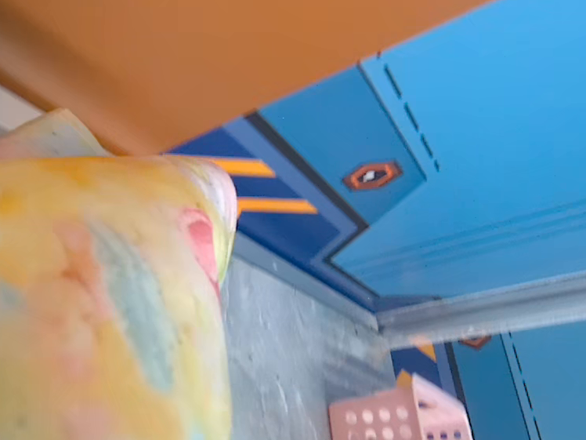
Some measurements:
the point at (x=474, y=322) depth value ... 81.4 cm.
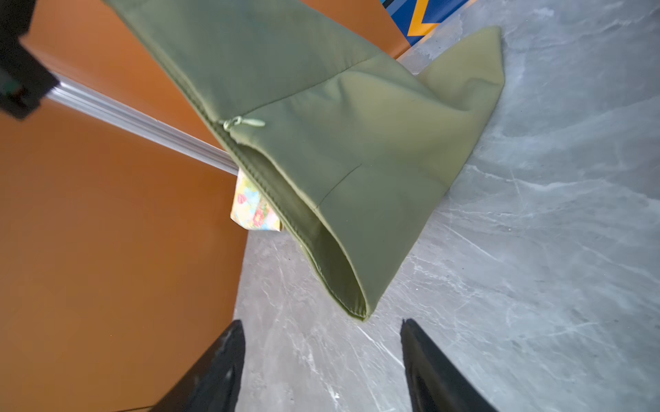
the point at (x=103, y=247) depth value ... 53.9 cm.
